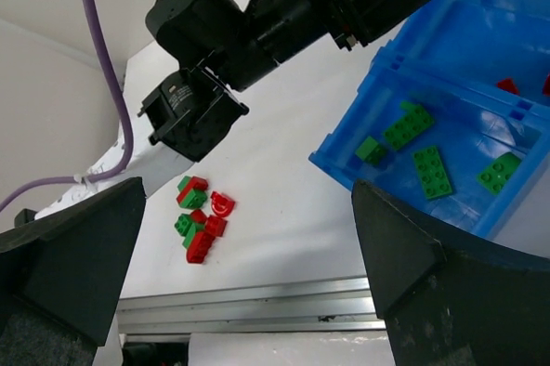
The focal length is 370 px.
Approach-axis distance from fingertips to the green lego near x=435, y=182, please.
166 mm
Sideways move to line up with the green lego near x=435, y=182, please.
218 mm to the right
